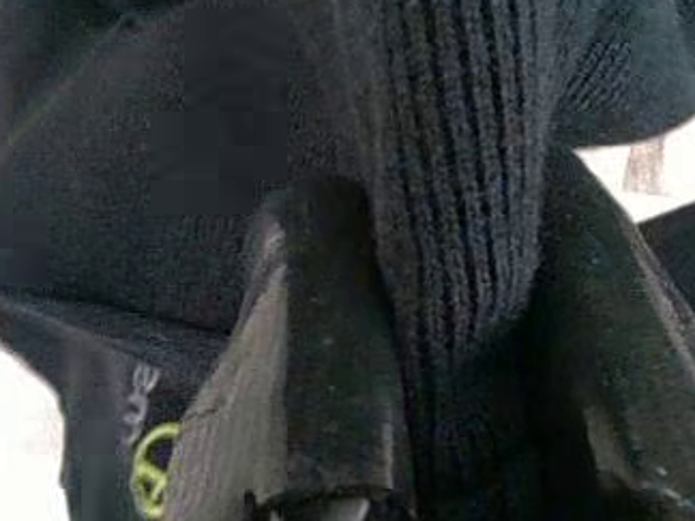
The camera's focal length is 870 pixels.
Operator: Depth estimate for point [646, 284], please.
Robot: That's 6.7 cm.
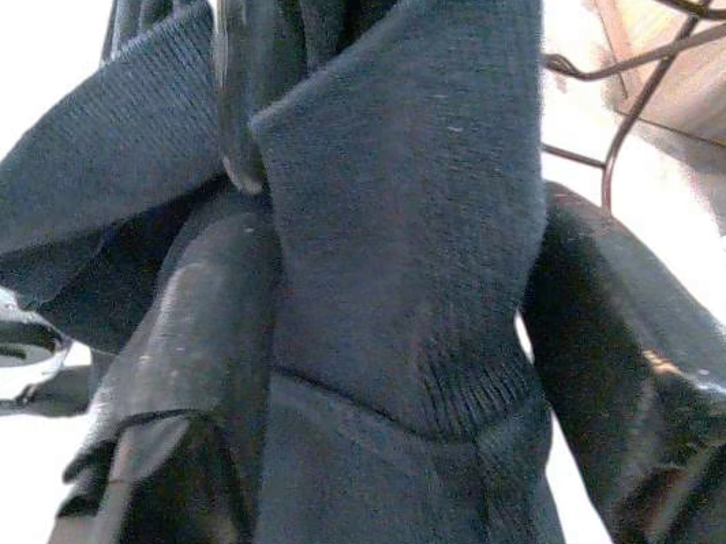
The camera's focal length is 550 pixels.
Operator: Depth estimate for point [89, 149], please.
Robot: That's 10.1 cm.
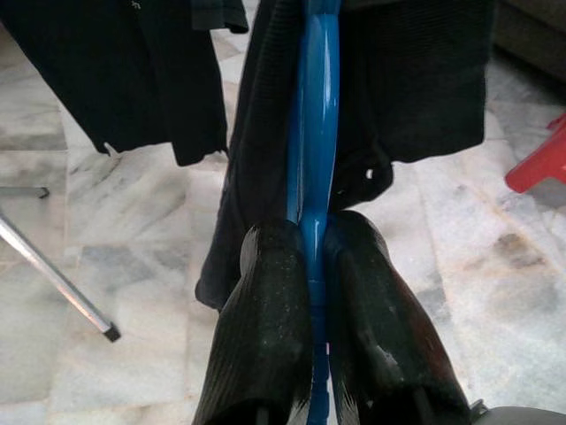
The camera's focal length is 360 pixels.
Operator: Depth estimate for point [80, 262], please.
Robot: That's 85.2 cm.
